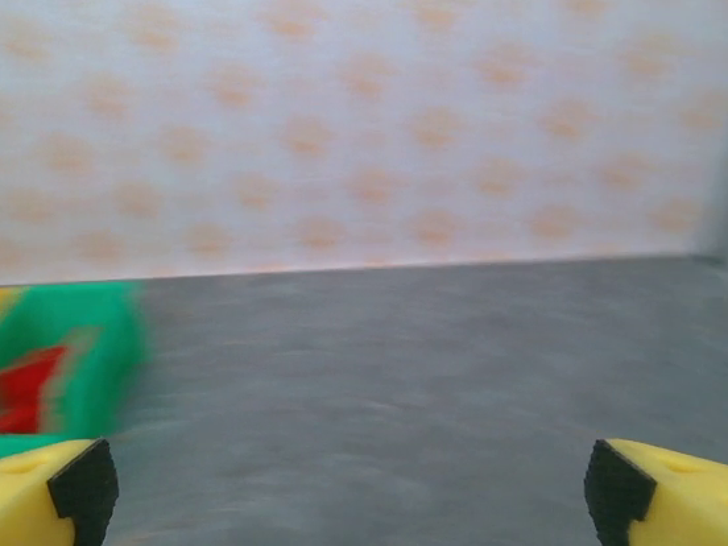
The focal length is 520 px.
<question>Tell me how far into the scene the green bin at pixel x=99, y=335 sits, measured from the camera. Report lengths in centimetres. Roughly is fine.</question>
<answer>44 centimetres</answer>
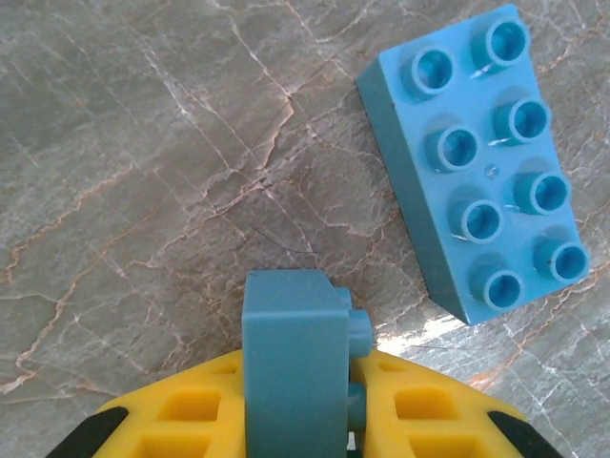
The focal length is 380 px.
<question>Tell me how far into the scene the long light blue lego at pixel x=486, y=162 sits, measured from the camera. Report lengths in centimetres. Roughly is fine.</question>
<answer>8 centimetres</answer>
